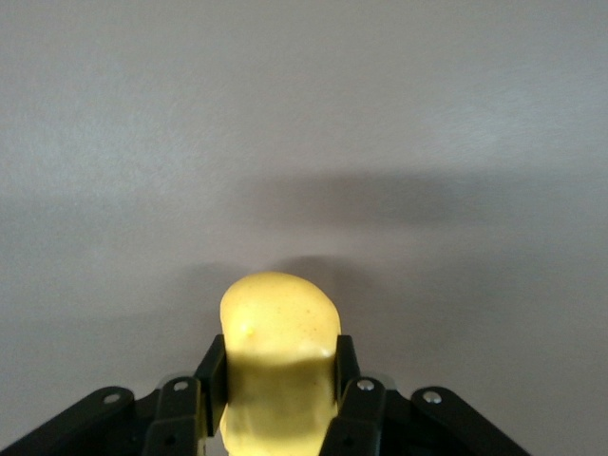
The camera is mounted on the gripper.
**Which one is closer to the lens, point 42,157 or the potato seen at 279,357, in this image?
(a) the potato seen at 279,357 (b) point 42,157**
(a)

**What depth would a depth sensor at the camera report for point 394,164?
(a) 11 centimetres (b) 6 centimetres (c) 19 centimetres (d) 3 centimetres**
(c)

**Let me check the distance from point 42,157 to the potato seen at 279,357.
(a) 16 centimetres (b) 8 centimetres (c) 33 centimetres (d) 4 centimetres**
(a)

**What's the straight distance from point 91,162 over to point 561,249?
(a) 15 centimetres (b) 25 centimetres**
(b)

**Of point 272,327 and point 105,408, which lies nearer to the camera?
(a) point 272,327 (b) point 105,408**
(b)

**What distance separates point 241,62 from the camera?
(a) 18 centimetres (b) 26 centimetres**
(a)

